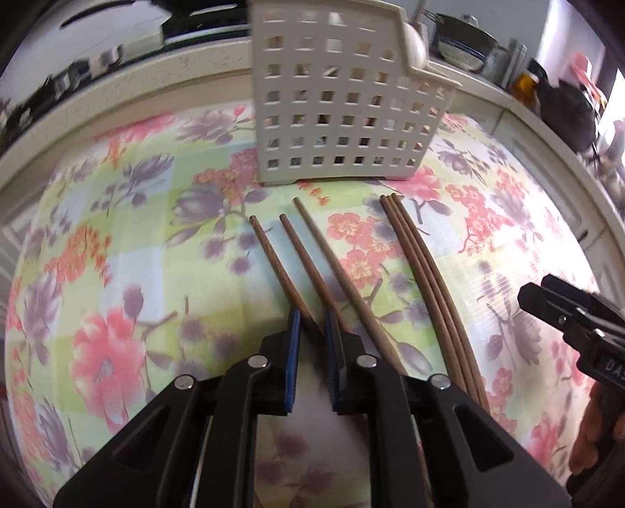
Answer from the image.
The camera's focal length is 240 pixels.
Range to pixel [487, 132]? Tell me briefly.
Answer: Depth: 35.7 centimetres.
Guess how far pixel [170, 230] is from the lens. Answer in a sentence.
Answer: Its depth is about 15.6 centimetres.
Estimate the distance that separates pixel [215, 99] and pixel [282, 379]. Tell me briefly.
Answer: Close to 33.4 centimetres.
Kindly provide the distance between pixel [170, 230] and pixel [487, 132]. Tell me briefly.
Answer: Looks like 57.3 centimetres.
